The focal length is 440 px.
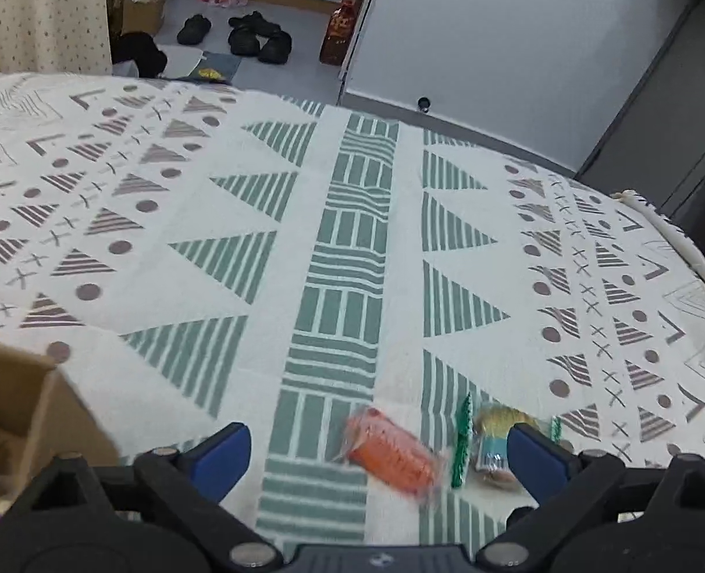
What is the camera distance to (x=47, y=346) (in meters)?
0.204

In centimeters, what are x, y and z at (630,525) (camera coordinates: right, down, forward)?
(4.7, 4.0, 5.4)

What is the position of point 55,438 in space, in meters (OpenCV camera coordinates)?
(-0.094, 0.044, 0.105)

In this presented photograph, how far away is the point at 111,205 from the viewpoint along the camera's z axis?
29.2cm

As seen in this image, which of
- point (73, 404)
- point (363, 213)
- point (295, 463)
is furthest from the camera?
point (363, 213)

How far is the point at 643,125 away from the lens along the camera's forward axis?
109.5 centimetres

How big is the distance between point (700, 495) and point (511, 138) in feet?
4.934

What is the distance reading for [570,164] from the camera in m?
1.413

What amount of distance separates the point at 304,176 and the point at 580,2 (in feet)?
3.967

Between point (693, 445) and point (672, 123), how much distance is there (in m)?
1.144

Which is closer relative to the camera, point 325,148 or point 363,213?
point 363,213

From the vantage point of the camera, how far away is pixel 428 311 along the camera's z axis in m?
0.290

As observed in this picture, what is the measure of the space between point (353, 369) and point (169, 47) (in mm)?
1696

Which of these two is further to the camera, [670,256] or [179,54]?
[179,54]

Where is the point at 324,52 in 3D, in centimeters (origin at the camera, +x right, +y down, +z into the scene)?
(-12.0, -92.7, 153.8)

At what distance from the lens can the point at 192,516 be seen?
66 millimetres

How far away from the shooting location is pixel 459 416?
0.241 meters

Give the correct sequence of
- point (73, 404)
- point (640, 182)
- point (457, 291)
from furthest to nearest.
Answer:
point (640, 182)
point (457, 291)
point (73, 404)

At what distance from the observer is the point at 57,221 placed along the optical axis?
0.893ft

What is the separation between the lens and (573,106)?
1237 mm

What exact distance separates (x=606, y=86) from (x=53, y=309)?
1540mm

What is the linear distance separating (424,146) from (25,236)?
377mm

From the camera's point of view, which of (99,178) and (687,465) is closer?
(687,465)
